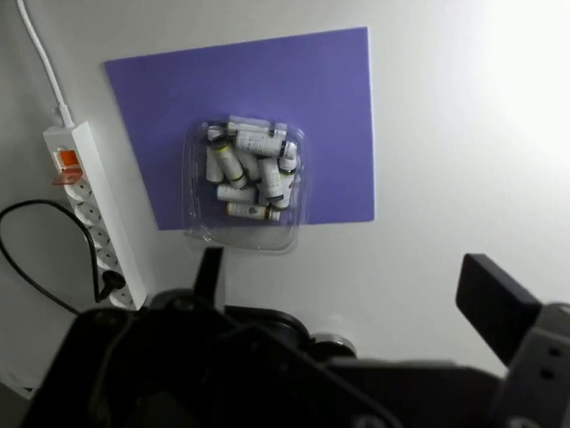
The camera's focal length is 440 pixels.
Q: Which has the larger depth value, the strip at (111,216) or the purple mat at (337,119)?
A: strip
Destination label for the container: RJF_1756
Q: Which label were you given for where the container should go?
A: The container should go to the place labelled RJF_1756.
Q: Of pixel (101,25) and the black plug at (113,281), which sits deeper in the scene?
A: black plug at (113,281)
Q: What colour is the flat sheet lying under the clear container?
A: The sheet is purple.
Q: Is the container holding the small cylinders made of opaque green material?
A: No, the container is clear and see-through, not opaque green.
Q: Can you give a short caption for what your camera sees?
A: Clear tub of small labelled cylinders beside a power strip
